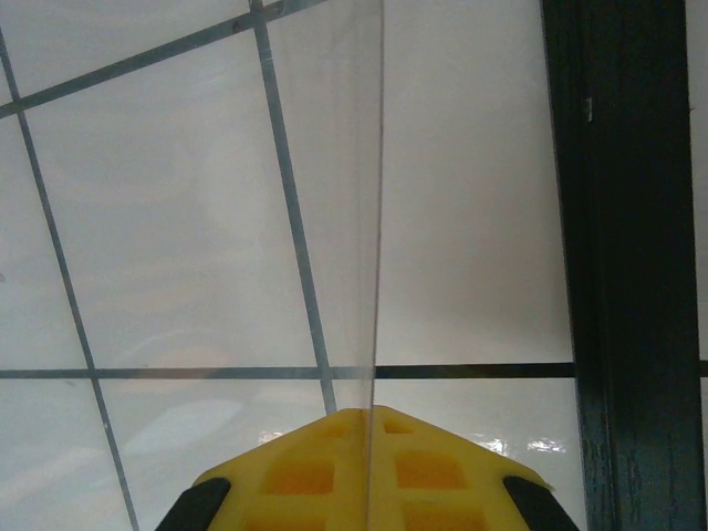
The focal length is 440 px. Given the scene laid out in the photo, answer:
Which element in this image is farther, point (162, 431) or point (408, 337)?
point (162, 431)

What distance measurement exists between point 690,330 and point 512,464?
5.1cm

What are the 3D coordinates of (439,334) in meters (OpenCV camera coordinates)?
(0.023, 0.017, 0.115)

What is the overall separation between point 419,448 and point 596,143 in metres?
0.068

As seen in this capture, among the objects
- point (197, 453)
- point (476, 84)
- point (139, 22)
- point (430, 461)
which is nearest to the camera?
point (430, 461)

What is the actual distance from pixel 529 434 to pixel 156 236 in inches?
4.93

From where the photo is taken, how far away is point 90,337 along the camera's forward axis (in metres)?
0.163

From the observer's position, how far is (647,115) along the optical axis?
83mm

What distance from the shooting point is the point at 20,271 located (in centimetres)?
16.9

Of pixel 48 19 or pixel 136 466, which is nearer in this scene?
pixel 48 19

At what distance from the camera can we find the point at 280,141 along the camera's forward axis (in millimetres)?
119

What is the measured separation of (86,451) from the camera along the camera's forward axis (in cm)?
17.8

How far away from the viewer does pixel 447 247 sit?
0.359 ft

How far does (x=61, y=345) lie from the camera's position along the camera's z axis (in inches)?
6.69

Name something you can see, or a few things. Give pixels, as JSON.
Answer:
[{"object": "clear pane", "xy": [360, 166]}]

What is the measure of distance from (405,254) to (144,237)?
0.088 m

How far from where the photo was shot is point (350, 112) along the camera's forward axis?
0.357ft

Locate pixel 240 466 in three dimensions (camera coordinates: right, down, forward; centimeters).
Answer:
(-1.7, 3.0, 6.7)
